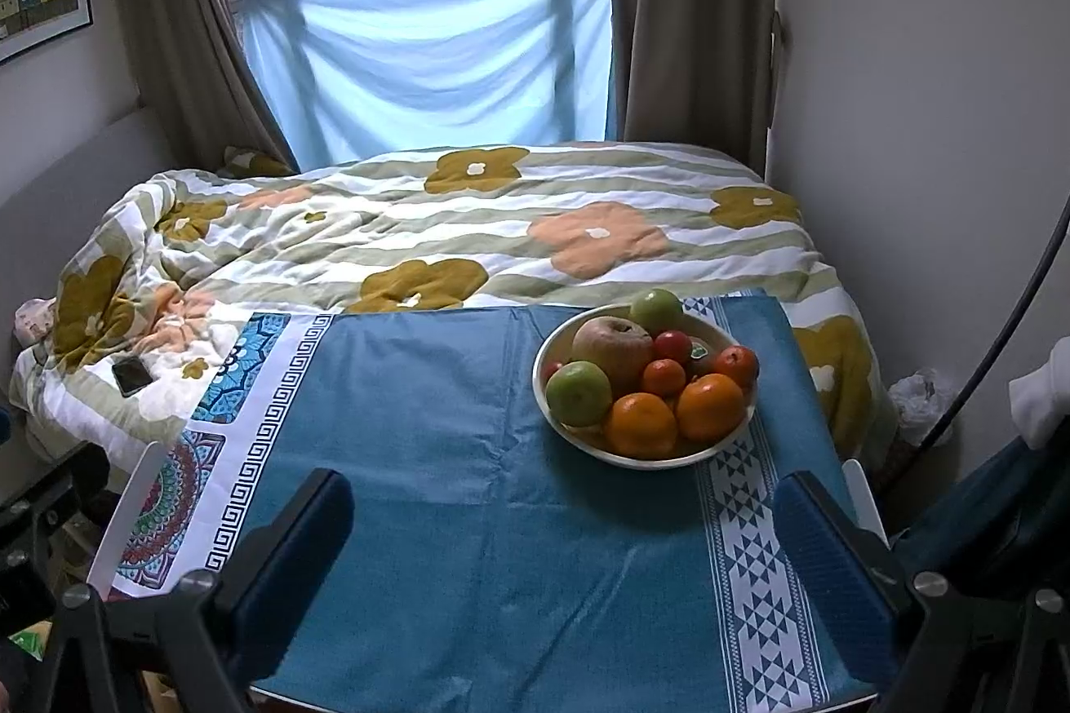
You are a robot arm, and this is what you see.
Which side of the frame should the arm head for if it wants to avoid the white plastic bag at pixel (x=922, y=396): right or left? left
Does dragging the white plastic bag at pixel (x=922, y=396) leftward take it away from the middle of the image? no
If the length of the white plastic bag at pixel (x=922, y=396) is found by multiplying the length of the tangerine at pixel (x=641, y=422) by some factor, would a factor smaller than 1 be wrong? yes
